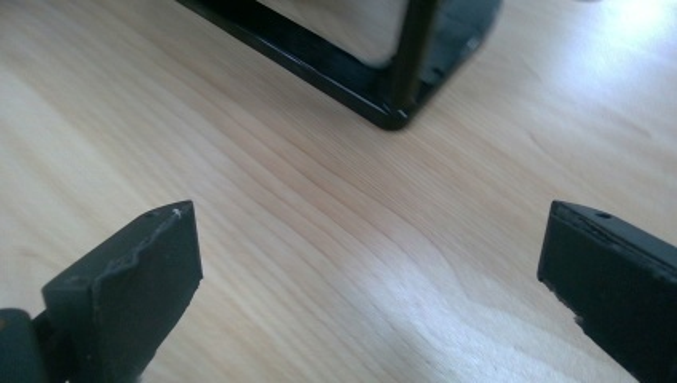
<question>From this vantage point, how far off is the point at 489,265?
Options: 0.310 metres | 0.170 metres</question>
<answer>0.170 metres</answer>
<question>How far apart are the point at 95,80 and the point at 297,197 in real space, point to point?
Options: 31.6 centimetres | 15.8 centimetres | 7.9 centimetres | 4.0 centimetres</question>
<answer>15.8 centimetres</answer>
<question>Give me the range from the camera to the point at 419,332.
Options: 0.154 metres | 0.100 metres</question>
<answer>0.154 metres</answer>
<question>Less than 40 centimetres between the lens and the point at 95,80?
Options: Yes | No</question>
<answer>Yes</answer>
